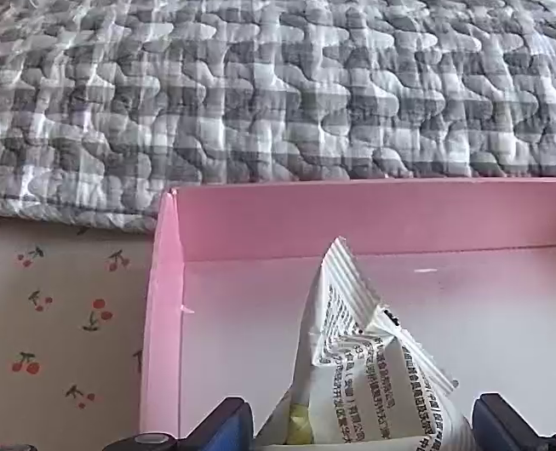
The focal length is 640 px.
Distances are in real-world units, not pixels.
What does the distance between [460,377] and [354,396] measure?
0.141m

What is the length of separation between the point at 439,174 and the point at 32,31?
26.8 cm

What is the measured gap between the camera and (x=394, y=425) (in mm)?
127

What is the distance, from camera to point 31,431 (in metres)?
0.243

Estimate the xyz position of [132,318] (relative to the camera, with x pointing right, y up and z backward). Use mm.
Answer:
(-68, -42, -286)

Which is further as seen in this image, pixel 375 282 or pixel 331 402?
pixel 375 282

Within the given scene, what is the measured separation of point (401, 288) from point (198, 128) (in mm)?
129

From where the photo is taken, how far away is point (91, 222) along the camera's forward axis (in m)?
0.308

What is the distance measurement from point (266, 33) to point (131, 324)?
0.572 feet

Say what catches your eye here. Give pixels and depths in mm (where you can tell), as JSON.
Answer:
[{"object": "crumpled white packet", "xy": [365, 418], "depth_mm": 129}, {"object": "pink box", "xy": [165, 316]}]

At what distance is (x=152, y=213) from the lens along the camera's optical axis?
1.026 feet

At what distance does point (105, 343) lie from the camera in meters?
0.276

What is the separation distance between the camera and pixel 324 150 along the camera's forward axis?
1.035 ft

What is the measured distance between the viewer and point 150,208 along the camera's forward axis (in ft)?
1.026

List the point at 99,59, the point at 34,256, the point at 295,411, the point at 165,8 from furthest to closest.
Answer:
the point at 165,8
the point at 99,59
the point at 34,256
the point at 295,411

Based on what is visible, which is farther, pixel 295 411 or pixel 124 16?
pixel 124 16

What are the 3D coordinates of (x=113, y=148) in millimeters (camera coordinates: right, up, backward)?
(-85, 40, -319)

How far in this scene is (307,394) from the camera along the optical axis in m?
0.134
